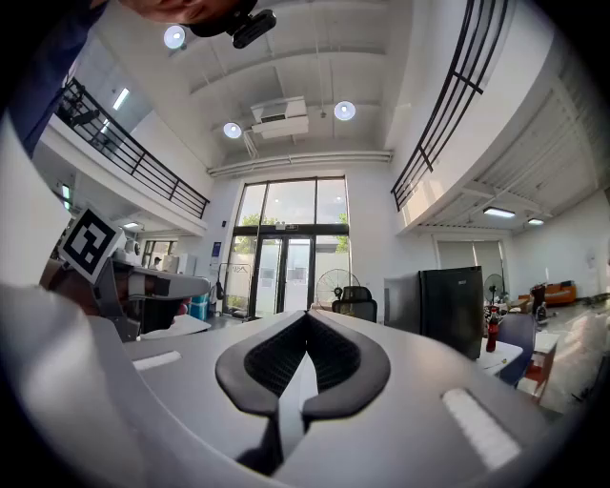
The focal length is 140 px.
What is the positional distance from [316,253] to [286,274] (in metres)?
0.980

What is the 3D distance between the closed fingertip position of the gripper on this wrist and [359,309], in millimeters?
1530

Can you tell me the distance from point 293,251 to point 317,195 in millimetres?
1814

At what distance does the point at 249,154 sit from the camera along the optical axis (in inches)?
181.01

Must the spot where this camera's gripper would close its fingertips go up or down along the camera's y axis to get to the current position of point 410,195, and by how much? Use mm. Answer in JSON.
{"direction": "up", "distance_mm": 1056}

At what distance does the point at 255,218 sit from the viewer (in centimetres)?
427.3

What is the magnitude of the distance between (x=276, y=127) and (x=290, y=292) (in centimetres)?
445.8

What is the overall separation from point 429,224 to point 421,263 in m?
0.995

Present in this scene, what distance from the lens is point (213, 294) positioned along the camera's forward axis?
332.5 centimetres

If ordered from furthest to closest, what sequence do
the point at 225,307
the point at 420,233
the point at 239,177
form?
the point at 239,177 → the point at 225,307 → the point at 420,233

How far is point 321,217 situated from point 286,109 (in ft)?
9.549

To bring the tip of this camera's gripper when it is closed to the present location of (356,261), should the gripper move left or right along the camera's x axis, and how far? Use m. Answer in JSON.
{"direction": "right", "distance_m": 1.192}

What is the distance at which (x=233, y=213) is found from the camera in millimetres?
4206

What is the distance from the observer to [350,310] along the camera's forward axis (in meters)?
1.348

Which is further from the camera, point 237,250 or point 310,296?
point 237,250

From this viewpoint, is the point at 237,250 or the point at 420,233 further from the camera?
the point at 237,250

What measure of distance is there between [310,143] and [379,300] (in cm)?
511.8

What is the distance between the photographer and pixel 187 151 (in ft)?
11.119

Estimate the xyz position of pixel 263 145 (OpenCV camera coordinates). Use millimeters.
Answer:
(-1588, -3523, 4615)

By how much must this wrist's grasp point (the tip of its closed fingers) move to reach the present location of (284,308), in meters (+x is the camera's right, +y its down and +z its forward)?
(-0.554, 1.657, 3.317)

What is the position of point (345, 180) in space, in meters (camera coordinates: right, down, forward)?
(1.167, -1.815, 4.062)

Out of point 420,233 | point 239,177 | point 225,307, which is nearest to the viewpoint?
point 420,233

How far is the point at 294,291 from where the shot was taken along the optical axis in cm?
350.9

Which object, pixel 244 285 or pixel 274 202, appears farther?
pixel 274 202

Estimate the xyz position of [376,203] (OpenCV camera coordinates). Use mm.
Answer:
(1869, -997, 3544)

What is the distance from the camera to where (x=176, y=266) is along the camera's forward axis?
11.875ft

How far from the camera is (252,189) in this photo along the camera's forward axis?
4678 mm
